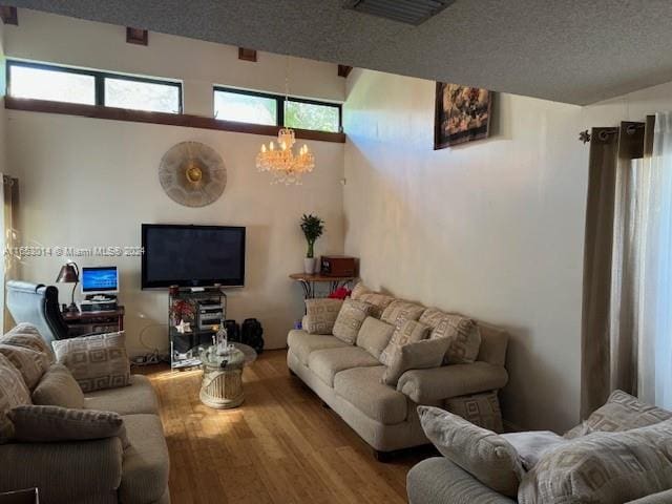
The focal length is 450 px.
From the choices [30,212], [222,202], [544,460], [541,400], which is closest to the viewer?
[544,460]

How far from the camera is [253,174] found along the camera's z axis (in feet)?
18.9

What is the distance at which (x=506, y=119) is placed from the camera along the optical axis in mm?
3480

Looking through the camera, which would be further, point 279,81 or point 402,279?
point 279,81

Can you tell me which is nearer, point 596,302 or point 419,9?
point 419,9

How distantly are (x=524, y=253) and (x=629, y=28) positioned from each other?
1.84 metres

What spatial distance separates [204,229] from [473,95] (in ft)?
11.0

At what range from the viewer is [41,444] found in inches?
74.6

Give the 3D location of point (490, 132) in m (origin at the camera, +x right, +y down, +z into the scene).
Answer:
(1.25, -0.96, 3.61)

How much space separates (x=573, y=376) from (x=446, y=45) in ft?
7.49

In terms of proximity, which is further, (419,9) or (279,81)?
(279,81)

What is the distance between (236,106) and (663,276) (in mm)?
4926

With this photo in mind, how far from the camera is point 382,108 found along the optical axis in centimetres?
528

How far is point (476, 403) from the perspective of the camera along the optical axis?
3176 mm

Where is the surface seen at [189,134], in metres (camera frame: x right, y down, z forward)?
(-1.77, -1.41, 5.39)

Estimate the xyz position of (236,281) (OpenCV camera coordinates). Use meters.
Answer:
(-1.25, 0.38, 5.64)

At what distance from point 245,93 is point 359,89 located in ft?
4.89

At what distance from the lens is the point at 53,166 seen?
482cm

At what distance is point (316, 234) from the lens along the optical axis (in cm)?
596

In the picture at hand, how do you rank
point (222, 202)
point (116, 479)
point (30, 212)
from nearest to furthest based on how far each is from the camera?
point (116, 479), point (30, 212), point (222, 202)

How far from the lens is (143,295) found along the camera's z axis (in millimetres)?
5242

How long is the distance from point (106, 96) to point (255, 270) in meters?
2.65

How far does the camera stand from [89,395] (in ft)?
9.74
